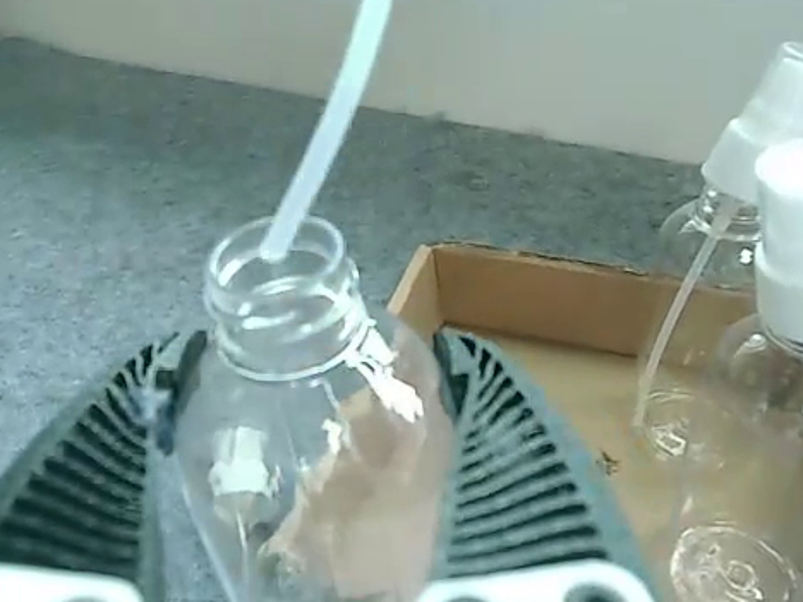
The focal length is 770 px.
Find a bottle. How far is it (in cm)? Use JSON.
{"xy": [314, 434], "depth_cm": 10.8}
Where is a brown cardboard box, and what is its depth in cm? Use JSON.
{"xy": [570, 319], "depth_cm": 31.2}
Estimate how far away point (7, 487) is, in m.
0.085
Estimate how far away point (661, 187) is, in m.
0.415
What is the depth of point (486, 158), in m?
0.457
